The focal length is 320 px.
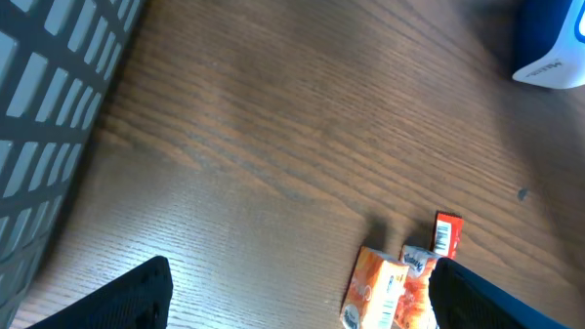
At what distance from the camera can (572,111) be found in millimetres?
366

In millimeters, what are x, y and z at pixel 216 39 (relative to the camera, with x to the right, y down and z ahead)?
(-67, -110, 278)

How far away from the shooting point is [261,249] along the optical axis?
0.29m

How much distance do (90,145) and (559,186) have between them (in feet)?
1.60

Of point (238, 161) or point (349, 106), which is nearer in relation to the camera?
point (238, 161)

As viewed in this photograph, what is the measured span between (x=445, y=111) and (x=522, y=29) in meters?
0.13

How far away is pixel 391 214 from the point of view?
1.034 feet

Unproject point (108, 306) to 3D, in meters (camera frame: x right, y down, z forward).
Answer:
(-0.039, 0.030, 0.067)

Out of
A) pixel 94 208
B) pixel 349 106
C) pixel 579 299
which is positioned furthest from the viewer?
pixel 579 299

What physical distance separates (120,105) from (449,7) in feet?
1.10

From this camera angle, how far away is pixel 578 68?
310 mm

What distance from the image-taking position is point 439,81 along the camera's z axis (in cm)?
32.7

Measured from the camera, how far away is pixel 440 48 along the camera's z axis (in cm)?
32.7

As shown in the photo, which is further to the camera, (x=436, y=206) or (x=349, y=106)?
(x=436, y=206)

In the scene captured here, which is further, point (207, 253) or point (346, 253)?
point (346, 253)

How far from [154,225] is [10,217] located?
0.12 metres

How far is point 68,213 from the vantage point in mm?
255

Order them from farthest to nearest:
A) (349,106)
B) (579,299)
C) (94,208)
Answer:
(579,299) → (349,106) → (94,208)

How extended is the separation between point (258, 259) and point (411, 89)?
225 millimetres

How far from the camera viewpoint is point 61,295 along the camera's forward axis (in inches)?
9.99

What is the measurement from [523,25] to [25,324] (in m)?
0.54

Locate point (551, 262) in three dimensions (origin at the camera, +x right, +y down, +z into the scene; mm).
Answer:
(301, 114, 360)

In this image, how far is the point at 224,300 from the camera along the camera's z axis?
11.07 inches
